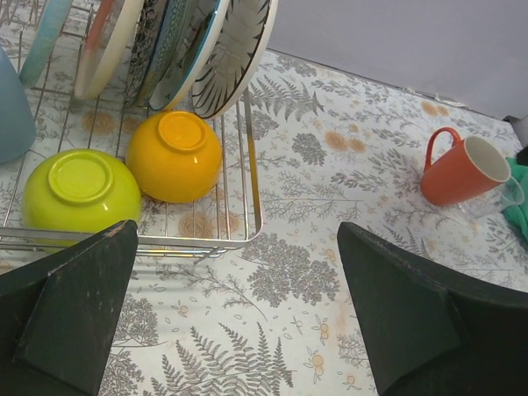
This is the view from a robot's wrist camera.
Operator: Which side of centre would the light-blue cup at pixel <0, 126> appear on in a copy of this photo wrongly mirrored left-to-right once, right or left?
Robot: Right
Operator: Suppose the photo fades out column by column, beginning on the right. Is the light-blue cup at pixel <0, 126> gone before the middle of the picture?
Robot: No
